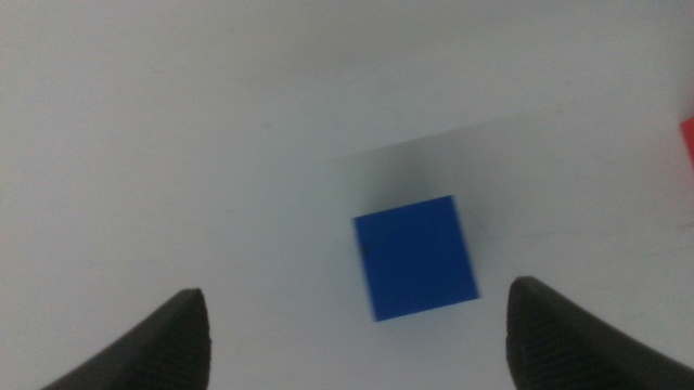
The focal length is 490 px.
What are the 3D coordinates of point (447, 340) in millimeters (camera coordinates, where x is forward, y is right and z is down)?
(268, 55, 79)

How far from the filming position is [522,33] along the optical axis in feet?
1.012

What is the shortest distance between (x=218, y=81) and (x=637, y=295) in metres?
0.273

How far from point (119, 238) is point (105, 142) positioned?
6.1 centimetres

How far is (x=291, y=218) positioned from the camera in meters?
0.287

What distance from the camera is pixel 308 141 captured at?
11.73 inches

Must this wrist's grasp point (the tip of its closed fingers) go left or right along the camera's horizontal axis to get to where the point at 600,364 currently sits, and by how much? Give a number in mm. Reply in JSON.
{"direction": "right", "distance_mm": 38}

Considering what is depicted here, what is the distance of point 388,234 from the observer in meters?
0.234

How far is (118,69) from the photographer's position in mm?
314

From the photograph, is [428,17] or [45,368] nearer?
[45,368]

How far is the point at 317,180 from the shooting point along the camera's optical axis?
0.292 m

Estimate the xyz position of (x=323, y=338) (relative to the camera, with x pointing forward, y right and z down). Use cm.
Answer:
(27.0, -1.3, 7.9)

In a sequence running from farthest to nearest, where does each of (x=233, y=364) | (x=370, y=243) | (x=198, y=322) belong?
(x=233, y=364)
(x=370, y=243)
(x=198, y=322)

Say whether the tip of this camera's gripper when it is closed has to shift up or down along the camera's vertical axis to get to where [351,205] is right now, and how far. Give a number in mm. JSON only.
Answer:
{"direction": "up", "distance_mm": 25}

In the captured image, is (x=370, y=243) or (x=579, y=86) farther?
(x=579, y=86)

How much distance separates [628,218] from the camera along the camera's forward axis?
0.913 ft

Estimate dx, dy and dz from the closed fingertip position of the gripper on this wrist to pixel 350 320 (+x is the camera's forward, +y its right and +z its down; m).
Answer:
(0.152, -0.002, 0.038)

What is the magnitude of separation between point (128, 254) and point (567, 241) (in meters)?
0.250

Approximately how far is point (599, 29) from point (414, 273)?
20.3 centimetres

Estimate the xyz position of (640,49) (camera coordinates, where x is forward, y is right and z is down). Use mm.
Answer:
(302, 180, -90)

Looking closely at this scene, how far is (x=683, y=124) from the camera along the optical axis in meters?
0.289

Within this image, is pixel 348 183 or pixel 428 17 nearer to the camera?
pixel 348 183

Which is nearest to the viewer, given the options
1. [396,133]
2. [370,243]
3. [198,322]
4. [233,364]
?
[198,322]

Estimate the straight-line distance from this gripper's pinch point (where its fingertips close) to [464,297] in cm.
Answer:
11.5

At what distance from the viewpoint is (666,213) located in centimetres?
27.8

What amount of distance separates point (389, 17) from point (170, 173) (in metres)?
0.168

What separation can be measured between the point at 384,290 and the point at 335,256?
6.0cm
